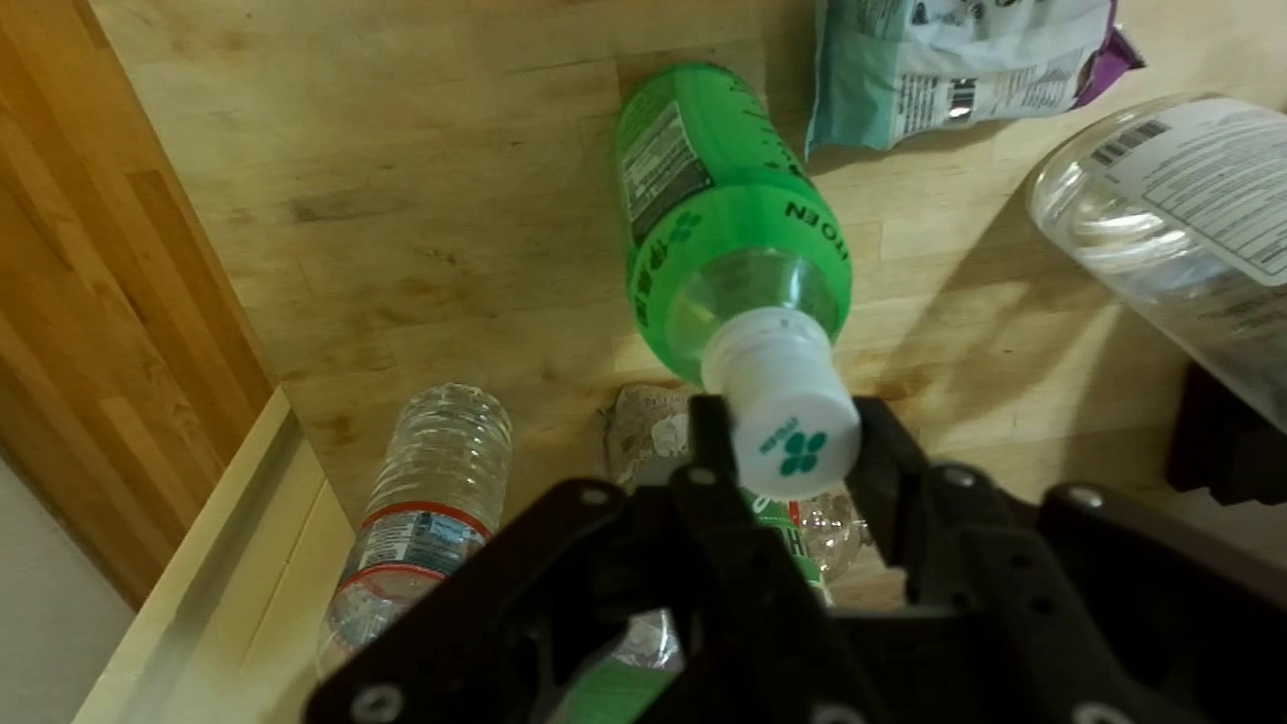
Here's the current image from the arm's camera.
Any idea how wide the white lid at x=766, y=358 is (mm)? 25
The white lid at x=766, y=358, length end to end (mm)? 45
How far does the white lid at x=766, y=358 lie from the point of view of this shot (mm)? 161
